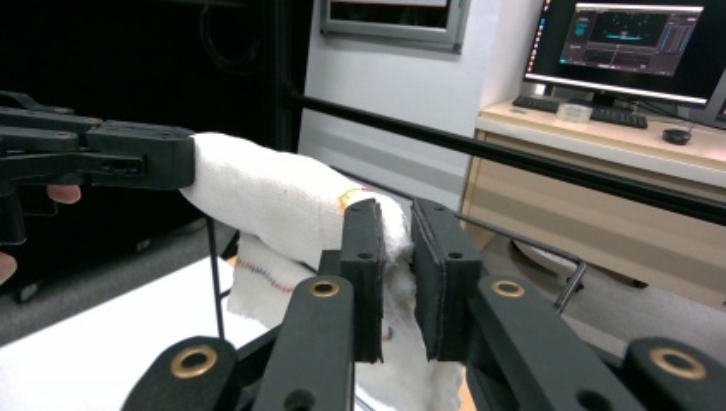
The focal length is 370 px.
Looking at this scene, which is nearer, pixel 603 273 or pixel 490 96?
pixel 490 96

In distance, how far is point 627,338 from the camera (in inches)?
54.37

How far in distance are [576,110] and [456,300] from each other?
1.36 m

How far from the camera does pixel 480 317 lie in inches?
2.64

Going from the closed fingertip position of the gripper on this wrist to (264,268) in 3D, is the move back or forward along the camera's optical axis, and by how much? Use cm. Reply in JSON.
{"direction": "forward", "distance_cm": 5.0}

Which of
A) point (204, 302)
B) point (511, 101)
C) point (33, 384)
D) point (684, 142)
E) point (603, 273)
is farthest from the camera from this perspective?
point (603, 273)

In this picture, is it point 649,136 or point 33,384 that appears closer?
point 33,384

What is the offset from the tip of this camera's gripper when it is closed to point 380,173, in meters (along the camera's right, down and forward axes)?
(0.073, -0.144, 1.526)

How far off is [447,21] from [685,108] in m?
0.91

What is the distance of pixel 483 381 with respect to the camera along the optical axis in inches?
2.71

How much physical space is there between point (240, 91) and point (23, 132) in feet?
4.83

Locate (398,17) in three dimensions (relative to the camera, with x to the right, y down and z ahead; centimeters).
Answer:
(13.0, -68.2, 135.1)

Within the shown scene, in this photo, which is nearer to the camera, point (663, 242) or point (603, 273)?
point (663, 242)

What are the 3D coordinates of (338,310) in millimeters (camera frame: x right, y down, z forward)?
(-4, 18, 62)

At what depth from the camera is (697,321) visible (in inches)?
59.02

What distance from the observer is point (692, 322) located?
148.3cm

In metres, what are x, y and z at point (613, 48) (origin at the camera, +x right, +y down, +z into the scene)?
(0.909, -0.565, 1.333)

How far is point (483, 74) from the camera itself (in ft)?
4.05

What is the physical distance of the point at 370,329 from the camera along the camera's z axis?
7.8 centimetres

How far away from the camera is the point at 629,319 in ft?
4.85

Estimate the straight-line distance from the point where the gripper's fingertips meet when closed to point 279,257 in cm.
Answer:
6.5

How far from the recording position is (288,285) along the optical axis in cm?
15.4

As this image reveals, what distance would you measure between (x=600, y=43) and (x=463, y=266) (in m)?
1.65

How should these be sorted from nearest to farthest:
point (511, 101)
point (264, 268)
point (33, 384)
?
point (264, 268) → point (33, 384) → point (511, 101)

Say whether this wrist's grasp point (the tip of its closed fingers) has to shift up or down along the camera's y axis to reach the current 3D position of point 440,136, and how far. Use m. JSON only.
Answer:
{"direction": "up", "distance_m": 0.205}

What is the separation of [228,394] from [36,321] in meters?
1.73

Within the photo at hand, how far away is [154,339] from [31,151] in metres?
0.38
